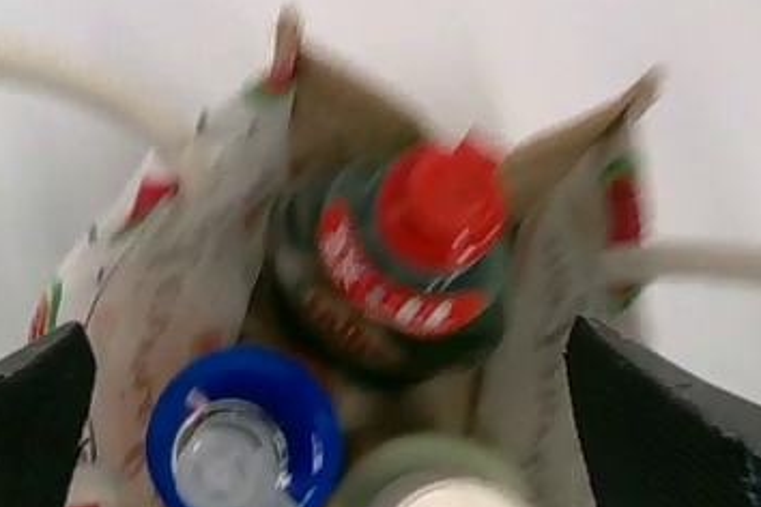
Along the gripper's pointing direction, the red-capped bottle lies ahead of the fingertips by 52 mm.
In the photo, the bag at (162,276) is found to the left of the gripper.
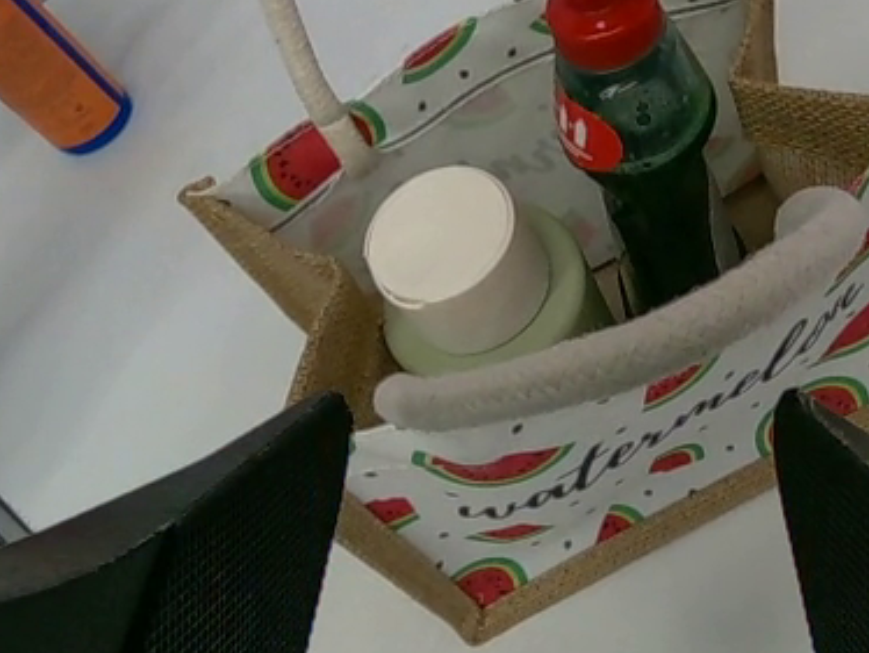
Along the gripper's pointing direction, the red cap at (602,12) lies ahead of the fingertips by 126 mm.
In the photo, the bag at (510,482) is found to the left of the gripper.
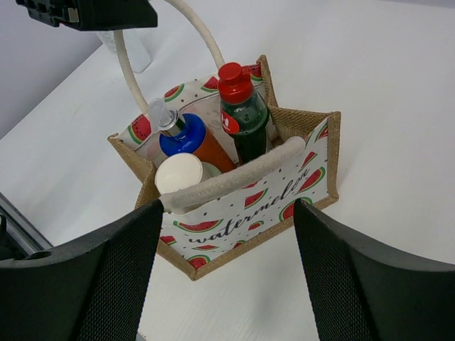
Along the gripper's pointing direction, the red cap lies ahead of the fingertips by 126 mm.
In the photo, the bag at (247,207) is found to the right of the gripper.
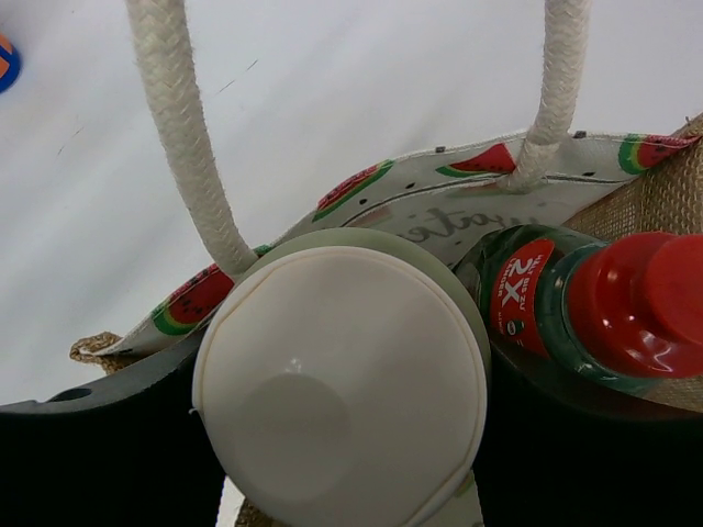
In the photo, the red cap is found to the right of the gripper.
